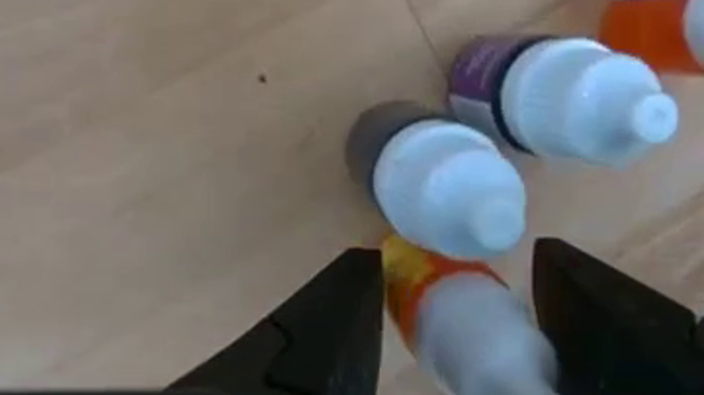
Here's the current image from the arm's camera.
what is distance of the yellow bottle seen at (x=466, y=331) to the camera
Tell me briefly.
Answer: It's 8.7 cm away.
